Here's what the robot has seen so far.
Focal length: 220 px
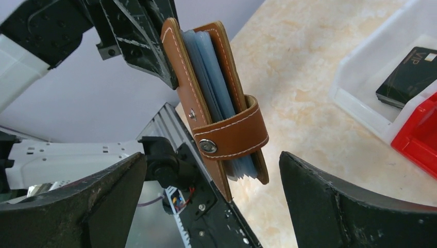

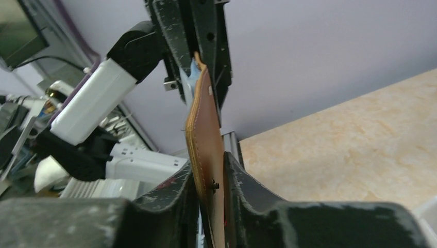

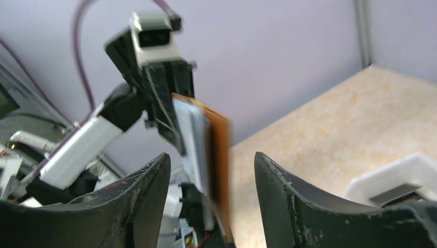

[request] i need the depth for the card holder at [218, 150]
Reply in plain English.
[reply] I'd say 19.6 cm.
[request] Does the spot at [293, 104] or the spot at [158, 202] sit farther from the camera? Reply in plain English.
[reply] The spot at [293, 104] is deeper.
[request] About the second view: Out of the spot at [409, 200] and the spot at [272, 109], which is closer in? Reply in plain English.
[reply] The spot at [409, 200] is nearer the lens.
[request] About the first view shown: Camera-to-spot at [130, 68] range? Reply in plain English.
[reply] I'd say 64.1 cm.
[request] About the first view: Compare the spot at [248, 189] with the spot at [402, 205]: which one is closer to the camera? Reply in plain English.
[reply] The spot at [402, 205] is closer to the camera.
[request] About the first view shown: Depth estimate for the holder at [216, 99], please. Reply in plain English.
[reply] Roughly 11.8 cm from the viewpoint.
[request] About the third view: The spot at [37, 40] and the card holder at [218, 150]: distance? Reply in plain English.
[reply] I get 65.8 cm.
